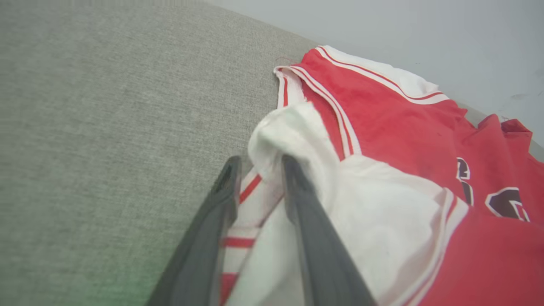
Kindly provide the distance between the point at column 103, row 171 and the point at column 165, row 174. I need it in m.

That's roughly 0.027 m.

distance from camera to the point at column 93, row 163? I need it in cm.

About 9.5 cm.

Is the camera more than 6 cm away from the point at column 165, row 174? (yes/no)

yes

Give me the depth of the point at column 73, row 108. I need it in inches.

I'd estimate 4.2 in.

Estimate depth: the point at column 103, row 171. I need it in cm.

I'd say 9.4 cm.

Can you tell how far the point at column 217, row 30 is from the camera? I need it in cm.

Estimated at 20.5 cm.

